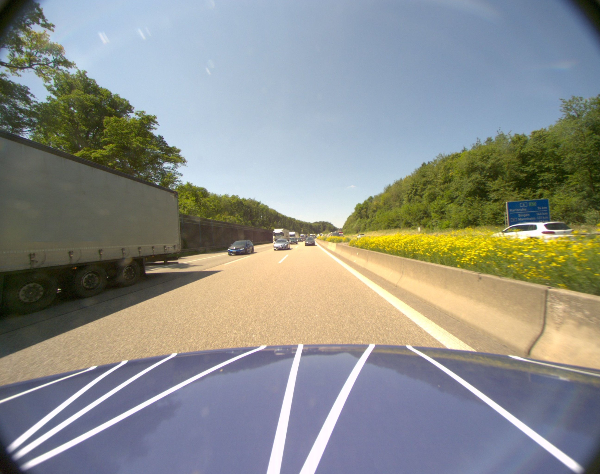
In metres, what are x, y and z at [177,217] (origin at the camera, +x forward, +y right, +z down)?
(10.35, -6.09, -1.06)

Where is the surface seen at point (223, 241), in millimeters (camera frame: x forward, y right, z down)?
(37063, -13689, 284)

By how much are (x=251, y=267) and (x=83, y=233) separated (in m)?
7.13

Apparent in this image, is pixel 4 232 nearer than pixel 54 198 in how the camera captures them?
Yes

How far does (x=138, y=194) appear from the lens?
8069 millimetres

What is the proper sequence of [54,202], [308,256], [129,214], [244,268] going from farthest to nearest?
[308,256] > [244,268] > [129,214] > [54,202]

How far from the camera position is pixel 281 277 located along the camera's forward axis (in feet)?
28.8

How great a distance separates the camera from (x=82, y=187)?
6047 millimetres

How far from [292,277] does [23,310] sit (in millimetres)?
7102

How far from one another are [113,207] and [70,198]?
1250mm

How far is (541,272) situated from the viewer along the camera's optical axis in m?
2.96

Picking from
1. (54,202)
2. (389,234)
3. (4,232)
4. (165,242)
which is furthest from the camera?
(389,234)

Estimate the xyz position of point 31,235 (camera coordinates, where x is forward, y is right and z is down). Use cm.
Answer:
(483, -619, -10)

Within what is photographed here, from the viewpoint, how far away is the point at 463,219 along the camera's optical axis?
37.6 meters

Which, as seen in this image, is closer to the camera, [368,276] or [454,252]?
[454,252]

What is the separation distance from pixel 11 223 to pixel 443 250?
973cm

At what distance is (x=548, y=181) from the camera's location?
34.0 metres

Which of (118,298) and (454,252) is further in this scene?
(118,298)

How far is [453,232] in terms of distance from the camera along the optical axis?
37.6m

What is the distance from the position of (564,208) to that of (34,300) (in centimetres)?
4661

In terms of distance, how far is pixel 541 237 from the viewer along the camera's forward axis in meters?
12.4

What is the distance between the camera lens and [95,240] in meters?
6.30

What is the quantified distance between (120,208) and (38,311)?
3.56 m
